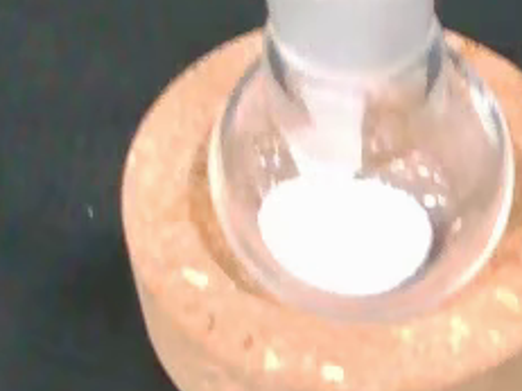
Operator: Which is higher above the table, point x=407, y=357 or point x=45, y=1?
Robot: point x=407, y=357
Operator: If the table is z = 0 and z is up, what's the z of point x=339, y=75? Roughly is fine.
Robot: 7 centimeters
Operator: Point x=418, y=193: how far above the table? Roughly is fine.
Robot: 4 centimeters
